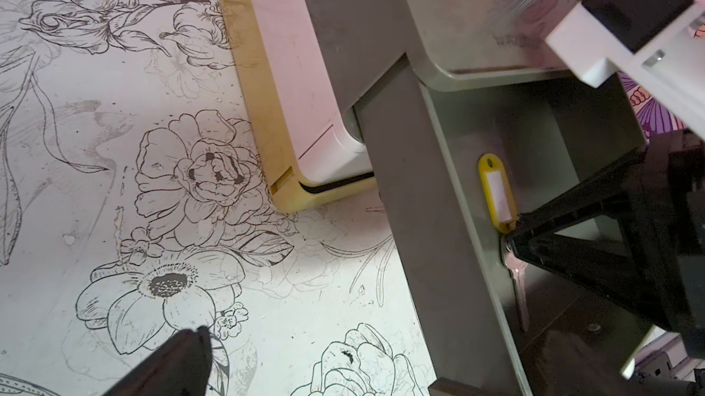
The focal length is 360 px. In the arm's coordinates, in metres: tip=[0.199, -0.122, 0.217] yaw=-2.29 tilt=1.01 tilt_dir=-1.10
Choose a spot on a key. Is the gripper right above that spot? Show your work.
Key: at (511, 262)
Going straight down, the gripper lands at: (229, 335)
Gap right in the picture ~ 0.122 m
Gap up in the picture ~ 0.037 m
Picture right, in the arm's axes = (cos(yaw), sin(yaw)) = (cos(-2.29), sin(-2.29)) = (-0.659, -0.752)
Picture up, in the arm's axes = (-sin(yaw), cos(yaw)) = (0.752, -0.659)
Move = gap right * picture right + gap up * picture up = 0.122 * (-0.659, -0.752) + 0.037 * (0.752, -0.659) = (-0.053, -0.116) m
Target = tip + move = (0.199, -0.122) + (-0.053, -0.116) = (0.146, -0.238) m
Length of the move = sqrt((-0.053)**2 + (-0.116)**2) = 0.128 m
Lined up (within 0.02 m)? 0.128 >= 0.02, so no
